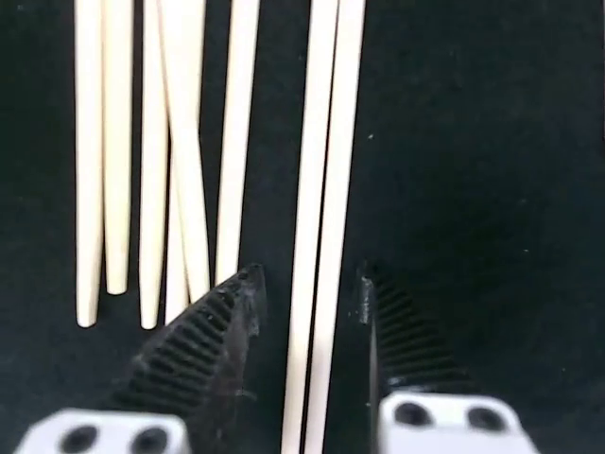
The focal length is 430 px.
camera depth of the others located at (156, 161):
4 in
the point at (43, 317) camera distance:
5 in
camera range to the point at (406, 74):
4 in
